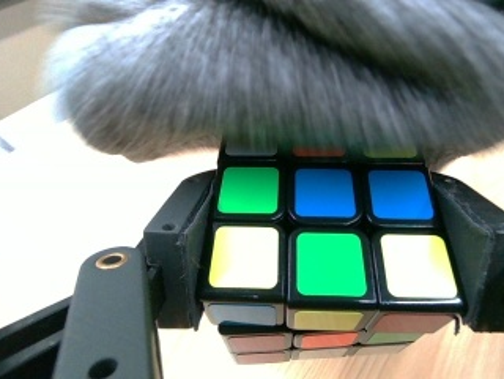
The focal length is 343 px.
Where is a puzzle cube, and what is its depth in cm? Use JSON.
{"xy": [325, 238], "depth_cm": 8.4}
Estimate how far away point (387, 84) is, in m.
0.073
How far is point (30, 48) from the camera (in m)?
1.277
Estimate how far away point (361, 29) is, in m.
0.069
